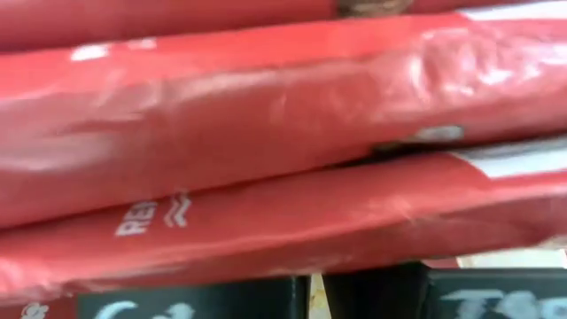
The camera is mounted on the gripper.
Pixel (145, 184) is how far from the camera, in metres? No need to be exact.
0.05 metres
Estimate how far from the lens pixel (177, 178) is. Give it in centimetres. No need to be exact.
5 centimetres
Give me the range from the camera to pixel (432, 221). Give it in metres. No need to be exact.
0.05 metres
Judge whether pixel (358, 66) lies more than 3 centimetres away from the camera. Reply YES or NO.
YES
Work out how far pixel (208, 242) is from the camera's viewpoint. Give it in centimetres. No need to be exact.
5 centimetres
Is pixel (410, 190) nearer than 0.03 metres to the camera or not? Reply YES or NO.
NO
